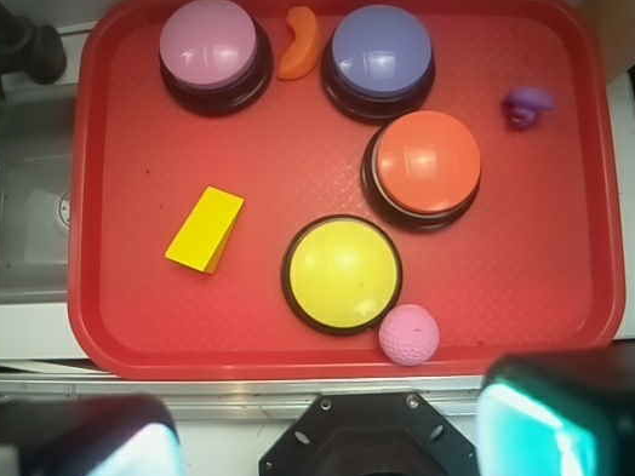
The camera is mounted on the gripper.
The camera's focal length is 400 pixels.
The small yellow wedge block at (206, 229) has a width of 0.033 meters.
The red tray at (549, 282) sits 0.297 meters from the camera.
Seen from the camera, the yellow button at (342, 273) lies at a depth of 0.264 meters.
